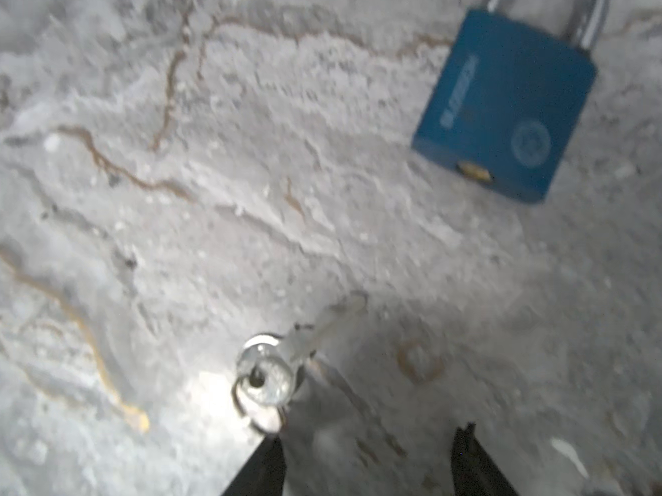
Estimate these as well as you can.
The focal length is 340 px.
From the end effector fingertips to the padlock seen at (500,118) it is 91 millimetres.
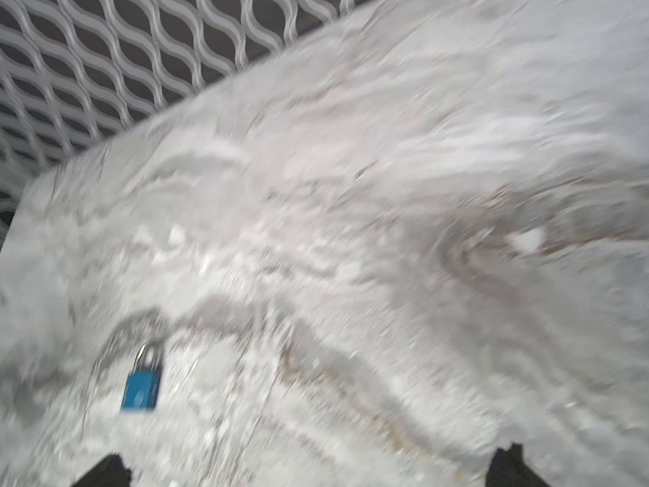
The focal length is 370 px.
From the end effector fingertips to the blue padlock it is 309 millimetres.
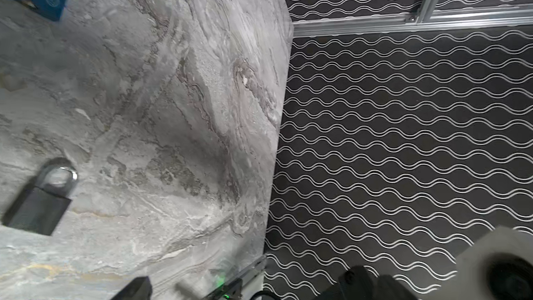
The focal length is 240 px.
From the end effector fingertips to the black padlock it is 187 millimetres.
